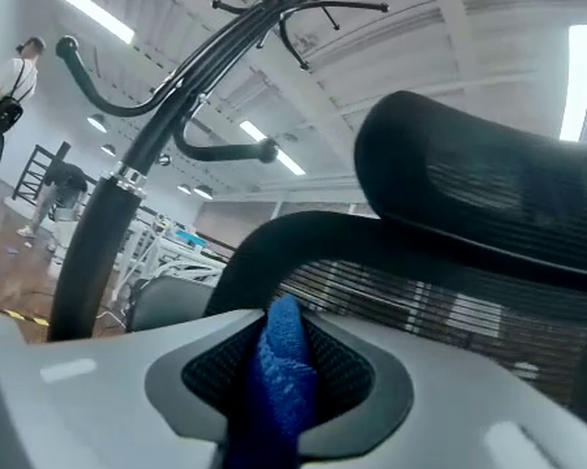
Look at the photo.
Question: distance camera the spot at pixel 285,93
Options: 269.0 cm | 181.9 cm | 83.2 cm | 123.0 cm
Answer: 181.9 cm

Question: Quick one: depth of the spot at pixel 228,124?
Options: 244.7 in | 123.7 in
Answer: 123.7 in

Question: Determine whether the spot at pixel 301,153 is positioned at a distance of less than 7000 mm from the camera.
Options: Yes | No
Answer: Yes

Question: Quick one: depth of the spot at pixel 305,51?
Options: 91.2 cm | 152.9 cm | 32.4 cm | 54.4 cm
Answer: 152.9 cm

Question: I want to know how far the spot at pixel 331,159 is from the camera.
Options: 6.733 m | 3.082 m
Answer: 3.082 m

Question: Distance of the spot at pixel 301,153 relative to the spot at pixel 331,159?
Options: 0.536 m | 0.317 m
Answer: 0.536 m

